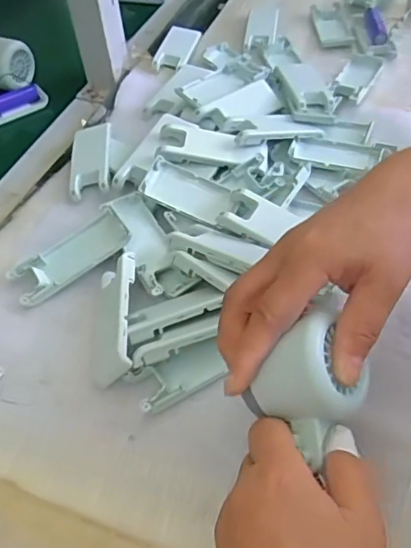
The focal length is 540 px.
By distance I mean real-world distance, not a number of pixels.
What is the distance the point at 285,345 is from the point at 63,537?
186mm

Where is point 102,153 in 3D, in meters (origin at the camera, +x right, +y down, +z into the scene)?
(-0.100, -0.117, 0.528)

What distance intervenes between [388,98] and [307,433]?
421 mm

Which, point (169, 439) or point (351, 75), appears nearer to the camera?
point (169, 439)

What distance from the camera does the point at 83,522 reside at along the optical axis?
0.332 metres

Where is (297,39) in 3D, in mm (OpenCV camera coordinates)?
(111, -283, 661)

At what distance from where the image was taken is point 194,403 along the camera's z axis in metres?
0.373

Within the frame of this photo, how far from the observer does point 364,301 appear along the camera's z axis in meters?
0.272

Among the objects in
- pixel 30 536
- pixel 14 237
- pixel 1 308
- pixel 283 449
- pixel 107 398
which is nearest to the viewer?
pixel 283 449

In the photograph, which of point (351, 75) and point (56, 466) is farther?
point (351, 75)

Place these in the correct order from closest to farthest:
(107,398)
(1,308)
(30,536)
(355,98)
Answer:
(30,536) → (107,398) → (1,308) → (355,98)

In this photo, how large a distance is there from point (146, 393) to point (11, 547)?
124 mm

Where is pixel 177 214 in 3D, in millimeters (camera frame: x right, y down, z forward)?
(-24, -51, 466)

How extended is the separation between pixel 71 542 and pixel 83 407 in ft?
0.284

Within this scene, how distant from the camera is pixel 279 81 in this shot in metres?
0.600

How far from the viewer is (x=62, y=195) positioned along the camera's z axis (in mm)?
511

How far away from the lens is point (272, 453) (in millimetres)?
261

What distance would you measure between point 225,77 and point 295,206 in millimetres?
182

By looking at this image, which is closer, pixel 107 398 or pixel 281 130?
pixel 107 398

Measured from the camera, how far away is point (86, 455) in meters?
0.357

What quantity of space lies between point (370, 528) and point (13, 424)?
248 mm

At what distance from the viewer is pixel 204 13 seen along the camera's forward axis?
76.0cm

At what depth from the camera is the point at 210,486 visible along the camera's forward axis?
1.117ft
